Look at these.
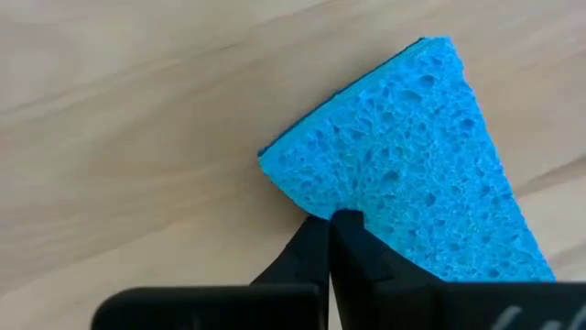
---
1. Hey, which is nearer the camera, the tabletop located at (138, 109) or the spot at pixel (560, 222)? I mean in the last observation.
tabletop located at (138, 109)
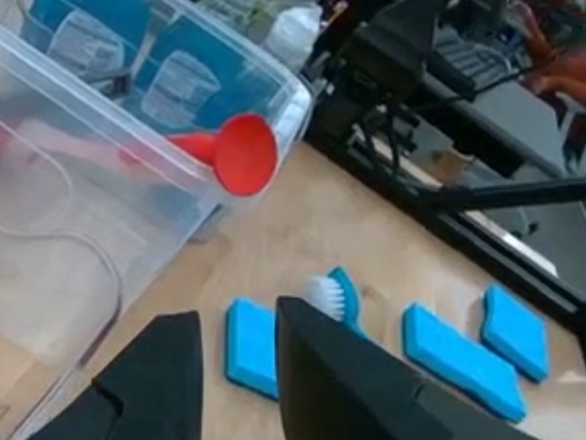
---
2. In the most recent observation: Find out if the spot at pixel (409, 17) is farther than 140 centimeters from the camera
No.
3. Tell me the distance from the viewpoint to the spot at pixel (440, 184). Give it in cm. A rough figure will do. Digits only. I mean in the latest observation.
86
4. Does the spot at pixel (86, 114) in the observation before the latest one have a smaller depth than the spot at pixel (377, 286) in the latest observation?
Yes.
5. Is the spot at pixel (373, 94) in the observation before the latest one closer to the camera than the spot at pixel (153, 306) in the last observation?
Yes.
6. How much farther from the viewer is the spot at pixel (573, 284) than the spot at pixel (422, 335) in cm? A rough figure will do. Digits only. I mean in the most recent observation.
32
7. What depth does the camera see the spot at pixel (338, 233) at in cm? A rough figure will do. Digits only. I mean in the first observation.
8
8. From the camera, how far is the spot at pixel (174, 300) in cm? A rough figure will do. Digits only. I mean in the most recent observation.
42
